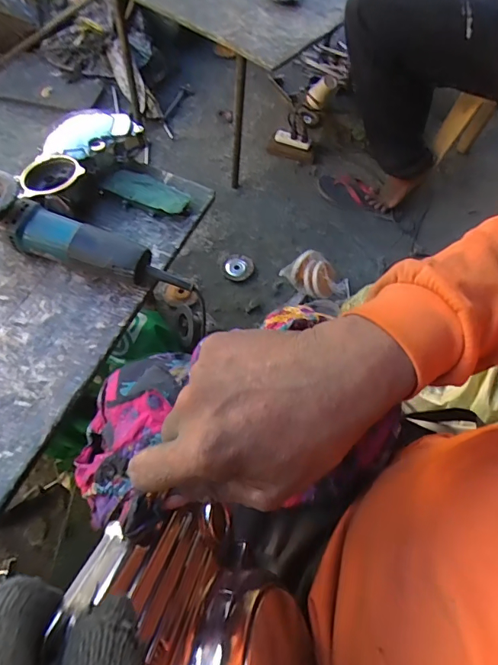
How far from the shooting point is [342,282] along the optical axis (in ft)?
3.666

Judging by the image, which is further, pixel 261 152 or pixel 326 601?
pixel 261 152

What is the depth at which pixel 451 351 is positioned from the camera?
0.833ft

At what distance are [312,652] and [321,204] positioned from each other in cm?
119.9

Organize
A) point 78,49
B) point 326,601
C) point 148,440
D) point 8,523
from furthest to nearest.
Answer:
point 78,49 > point 8,523 > point 148,440 > point 326,601

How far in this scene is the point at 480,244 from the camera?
0.294 meters

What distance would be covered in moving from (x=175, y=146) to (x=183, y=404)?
145.0cm

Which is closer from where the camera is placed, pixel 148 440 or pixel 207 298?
pixel 148 440

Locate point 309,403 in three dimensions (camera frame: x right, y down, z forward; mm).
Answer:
(30, 35, 221)

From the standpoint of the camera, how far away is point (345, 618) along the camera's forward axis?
0.304m

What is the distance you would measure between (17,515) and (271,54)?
110.7cm

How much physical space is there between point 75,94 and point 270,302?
3.691 ft

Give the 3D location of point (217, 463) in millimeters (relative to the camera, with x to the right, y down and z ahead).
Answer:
(-14, 61, 210)

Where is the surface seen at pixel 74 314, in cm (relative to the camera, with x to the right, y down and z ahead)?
(-25.0, -2.7, 64.2)

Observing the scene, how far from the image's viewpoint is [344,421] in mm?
223

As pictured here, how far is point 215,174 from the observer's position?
1.437 m

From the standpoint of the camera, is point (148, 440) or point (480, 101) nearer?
point (148, 440)

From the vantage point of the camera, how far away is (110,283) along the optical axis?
66.5 centimetres

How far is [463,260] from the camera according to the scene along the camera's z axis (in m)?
0.289

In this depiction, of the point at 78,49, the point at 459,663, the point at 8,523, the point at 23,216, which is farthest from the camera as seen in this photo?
the point at 78,49

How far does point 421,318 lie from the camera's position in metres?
0.245

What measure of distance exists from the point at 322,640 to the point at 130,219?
628 mm

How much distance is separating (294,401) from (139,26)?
1964 mm
